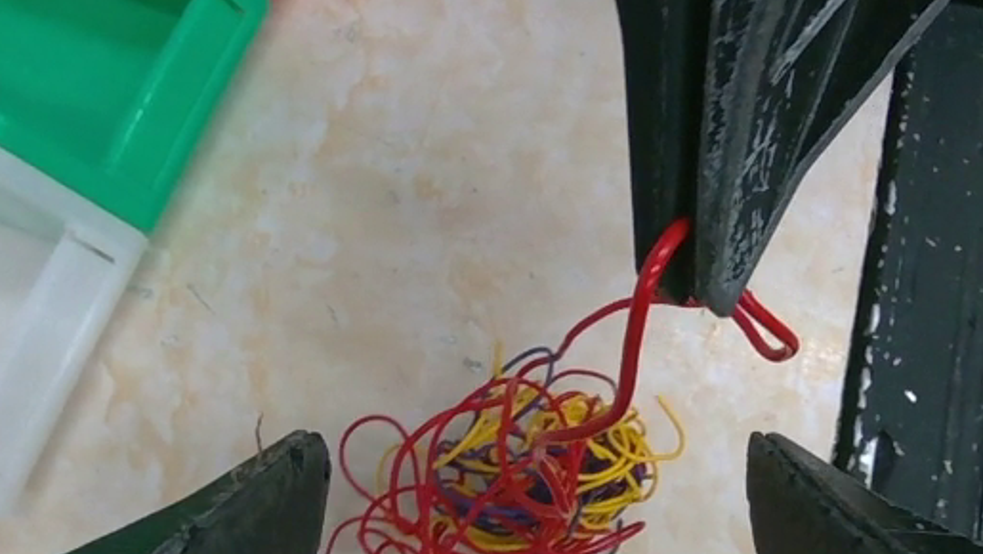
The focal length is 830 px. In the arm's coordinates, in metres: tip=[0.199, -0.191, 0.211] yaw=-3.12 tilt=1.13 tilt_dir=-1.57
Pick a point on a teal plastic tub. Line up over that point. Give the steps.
Teal plastic tub: pixel (46, 16)
Where the gripper would land: (517, 516)
Error right in the picture ≈ -0.218 m
Error up in the picture ≈ 0.227 m
Picture right, in the arm's axes = (cos(yaw), sin(yaw)) = (cos(-3.12), sin(-3.12)) = (-1.000, -0.022)
Picture up, in the arm's axes = (-sin(yaw), cos(yaw)) = (0.022, -1.000)
Move = error right × picture right + error up × picture up = -0.218 × (-1.000, -0.022) + 0.227 × (0.022, -1.000) = (0.223, -0.222) m
Target = tip + move = (0.199, -0.191) + (0.223, -0.222) = (0.422, -0.413) m
Distance to move = √(0.223² + (-0.222)²) = 0.315 m
Already lined up (within 0.02 m)? 0.315 ≥ 0.02, so no
